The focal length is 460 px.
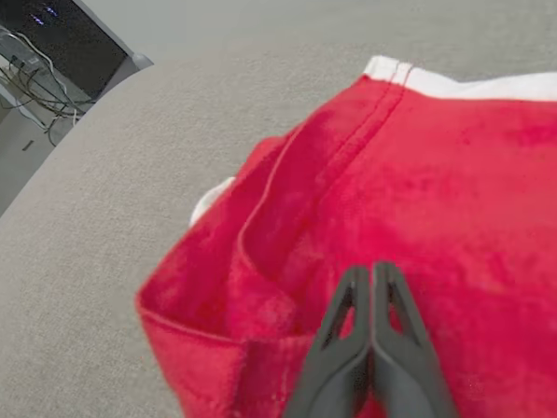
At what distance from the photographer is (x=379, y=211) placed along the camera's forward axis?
0.531ft

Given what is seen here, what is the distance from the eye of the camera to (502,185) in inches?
5.71

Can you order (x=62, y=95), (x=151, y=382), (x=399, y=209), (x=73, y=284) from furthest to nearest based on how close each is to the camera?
(x=62, y=95) > (x=73, y=284) > (x=151, y=382) > (x=399, y=209)

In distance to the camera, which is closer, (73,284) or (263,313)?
(263,313)

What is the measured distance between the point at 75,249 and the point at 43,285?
0.032 meters

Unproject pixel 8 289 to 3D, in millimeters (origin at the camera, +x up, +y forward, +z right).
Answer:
(-62, 383, -201)

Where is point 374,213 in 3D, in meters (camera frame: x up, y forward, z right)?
(-0.001, 0.163, 0.034)

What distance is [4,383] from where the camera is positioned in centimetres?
30.1

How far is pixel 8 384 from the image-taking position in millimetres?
296

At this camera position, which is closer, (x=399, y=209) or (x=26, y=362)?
(x=399, y=209)

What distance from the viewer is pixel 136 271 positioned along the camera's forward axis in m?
0.280

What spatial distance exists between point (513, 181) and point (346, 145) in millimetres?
66

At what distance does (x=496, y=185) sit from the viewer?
0.146 meters

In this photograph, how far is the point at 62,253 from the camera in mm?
361

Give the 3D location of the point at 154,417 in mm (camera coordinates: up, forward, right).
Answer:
(-88, 202, -52)

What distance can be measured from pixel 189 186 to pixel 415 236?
18.8 cm

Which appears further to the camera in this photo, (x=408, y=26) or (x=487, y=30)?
(x=408, y=26)

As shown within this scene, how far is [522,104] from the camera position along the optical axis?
0.160m

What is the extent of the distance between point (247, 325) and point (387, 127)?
0.307 ft

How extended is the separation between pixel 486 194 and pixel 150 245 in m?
0.204

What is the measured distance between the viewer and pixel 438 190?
0.155 metres

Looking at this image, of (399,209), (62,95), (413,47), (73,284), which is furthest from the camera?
(62,95)
